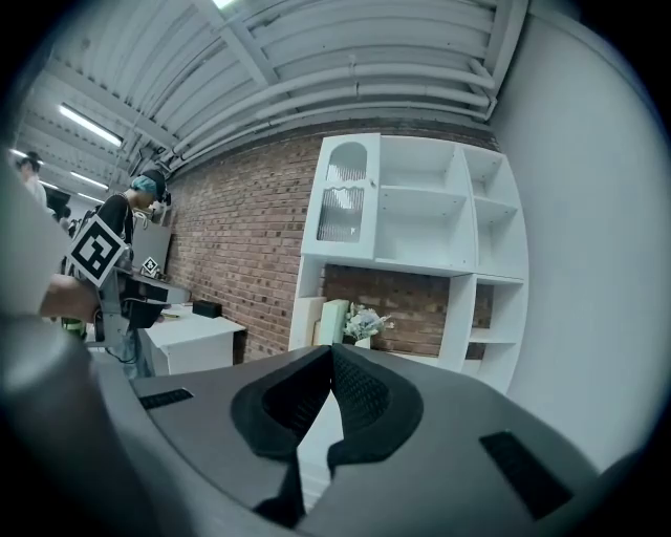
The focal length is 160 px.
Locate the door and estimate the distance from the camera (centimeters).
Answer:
[346, 200], 64.3 centimeters

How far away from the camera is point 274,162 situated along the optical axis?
120.1cm

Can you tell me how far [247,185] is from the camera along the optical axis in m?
1.24

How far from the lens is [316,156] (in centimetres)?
109.9

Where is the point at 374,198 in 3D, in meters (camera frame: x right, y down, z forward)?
(0.164, -0.270, 0.601)

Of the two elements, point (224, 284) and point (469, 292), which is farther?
point (224, 284)

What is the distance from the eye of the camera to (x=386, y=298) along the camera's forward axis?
84.3 centimetres

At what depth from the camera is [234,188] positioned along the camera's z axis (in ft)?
4.20

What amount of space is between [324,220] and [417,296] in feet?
2.07

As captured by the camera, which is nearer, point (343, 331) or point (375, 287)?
point (343, 331)

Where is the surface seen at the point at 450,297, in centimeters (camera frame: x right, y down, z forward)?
(57.2, 15.7, 67.3)

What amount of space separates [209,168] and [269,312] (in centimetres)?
198.0

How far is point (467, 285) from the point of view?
1.718 ft

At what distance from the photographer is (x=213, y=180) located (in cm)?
141.6

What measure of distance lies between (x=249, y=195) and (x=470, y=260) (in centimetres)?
156.1

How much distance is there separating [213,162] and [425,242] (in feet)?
8.04

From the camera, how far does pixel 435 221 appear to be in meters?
0.77

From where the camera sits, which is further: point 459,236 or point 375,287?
point 375,287
